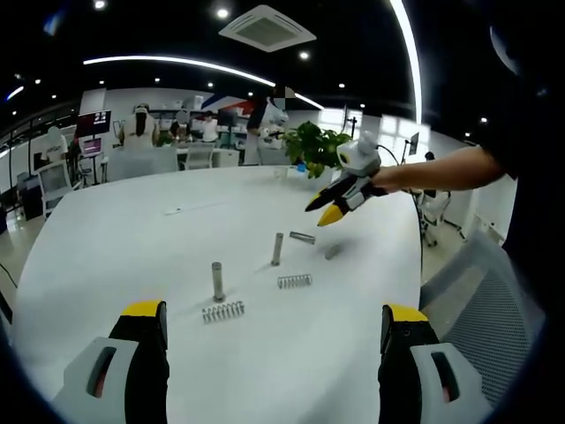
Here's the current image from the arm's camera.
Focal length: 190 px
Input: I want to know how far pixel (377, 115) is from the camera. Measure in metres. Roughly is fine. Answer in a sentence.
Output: The depth of pixel (377, 115) is 4.14 m.
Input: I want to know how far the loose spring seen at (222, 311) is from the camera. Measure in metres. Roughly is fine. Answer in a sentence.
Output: The depth of the loose spring seen at (222, 311) is 0.20 m.
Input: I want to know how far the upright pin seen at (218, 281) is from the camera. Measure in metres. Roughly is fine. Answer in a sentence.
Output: The depth of the upright pin seen at (218, 281) is 0.21 m.
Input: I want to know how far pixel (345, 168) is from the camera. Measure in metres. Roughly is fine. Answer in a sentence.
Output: The depth of pixel (345, 168) is 0.37 m.
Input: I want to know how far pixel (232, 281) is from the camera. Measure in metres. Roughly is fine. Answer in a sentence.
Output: The depth of pixel (232, 281) is 0.26 m.
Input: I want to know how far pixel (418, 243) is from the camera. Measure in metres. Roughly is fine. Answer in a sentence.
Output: The depth of pixel (418, 243) is 0.46 m.
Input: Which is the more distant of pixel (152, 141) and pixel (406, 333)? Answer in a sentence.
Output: Of pixel (152, 141) and pixel (406, 333), the more remote from the camera is pixel (152, 141).
